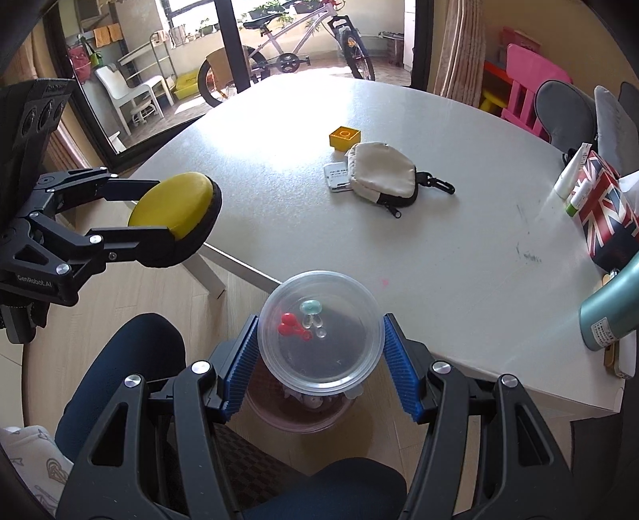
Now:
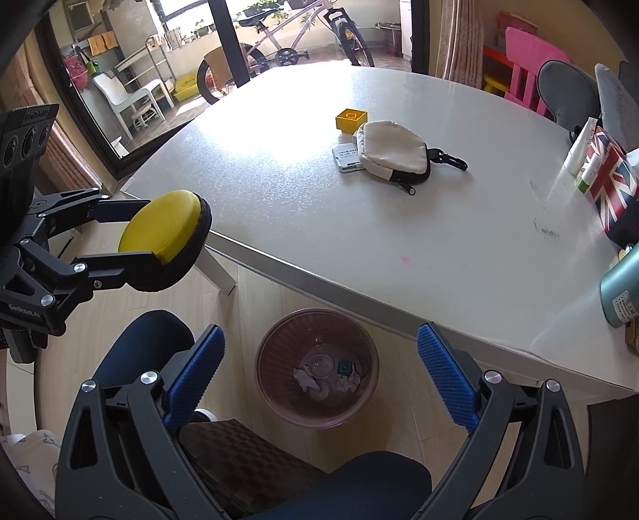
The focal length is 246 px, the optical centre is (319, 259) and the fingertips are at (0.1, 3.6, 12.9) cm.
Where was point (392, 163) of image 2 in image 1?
[380, 186]
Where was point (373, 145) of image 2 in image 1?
[363, 168]
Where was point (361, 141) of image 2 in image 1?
[351, 162]
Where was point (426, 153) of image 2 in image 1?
[415, 176]
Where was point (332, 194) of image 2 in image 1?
[321, 213]
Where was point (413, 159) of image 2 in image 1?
[401, 182]
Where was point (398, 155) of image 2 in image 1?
[387, 178]
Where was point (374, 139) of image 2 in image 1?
[364, 161]
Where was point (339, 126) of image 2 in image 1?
[332, 143]
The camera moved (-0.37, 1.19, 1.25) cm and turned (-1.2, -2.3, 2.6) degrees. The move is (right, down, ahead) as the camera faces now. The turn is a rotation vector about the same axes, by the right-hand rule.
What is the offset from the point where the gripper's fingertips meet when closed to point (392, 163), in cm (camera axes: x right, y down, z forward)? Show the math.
Same point in image 1: (380, 186)
Lens distortion: too large to triangulate
Depth by eye ≈ 21.7 cm
Right of the camera ≈ 7.1 cm
Down from the camera ≈ -9.2 cm
From the fingertips = (right, down, depth) - fingertips = (7.1, -9.2, 21.7) - (0.1, 3.6, 12.9) = (7.0, -12.8, 8.8) cm
Would closing now pinch that exact spot? no
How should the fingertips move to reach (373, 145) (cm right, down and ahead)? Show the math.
Same point in image 1: (363, 168)
Lens distortion: too large to triangulate
Depth by eye ≈ 22.6 cm
Right of the camera ≈ 5.5 cm
Down from the camera ≈ -11.5 cm
From the fingertips = (right, down, depth) - fingertips = (5.5, -11.5, 22.6) - (0.1, 3.6, 12.9) = (5.4, -15.1, 9.7) cm
Would closing now pinch that exact spot? no
